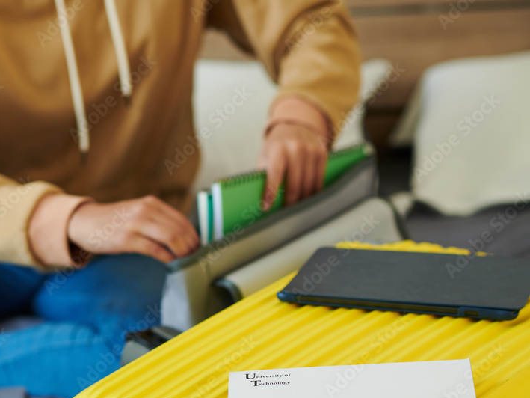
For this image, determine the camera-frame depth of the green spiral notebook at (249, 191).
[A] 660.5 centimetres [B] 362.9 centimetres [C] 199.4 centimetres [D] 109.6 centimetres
[D]
